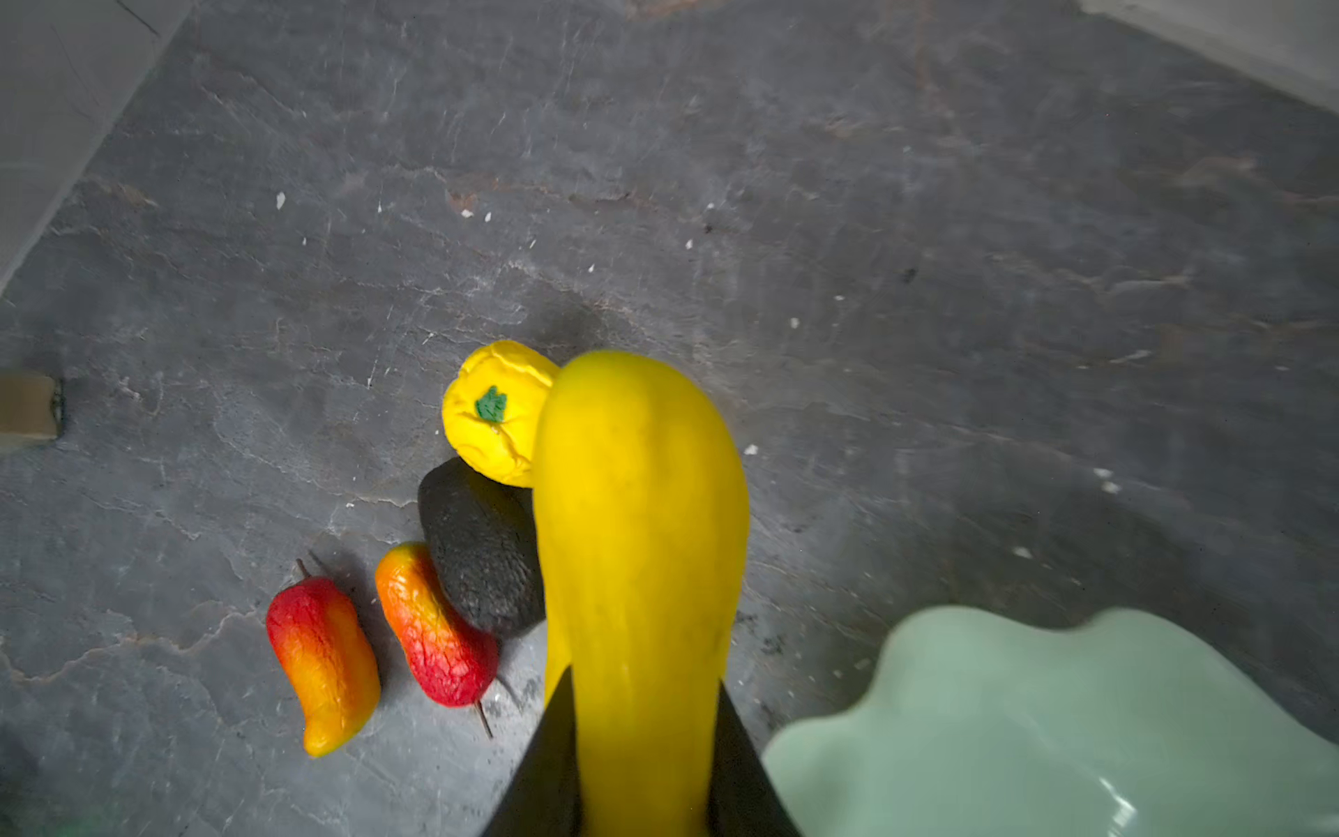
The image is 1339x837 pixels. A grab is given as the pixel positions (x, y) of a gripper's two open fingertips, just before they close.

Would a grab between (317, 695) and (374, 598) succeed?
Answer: Yes

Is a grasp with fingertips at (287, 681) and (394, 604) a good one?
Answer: Yes

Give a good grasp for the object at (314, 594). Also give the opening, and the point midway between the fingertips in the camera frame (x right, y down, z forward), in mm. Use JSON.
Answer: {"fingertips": [[291, 693], [386, 581]], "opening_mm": 79, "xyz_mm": [-172, 115, 260]}

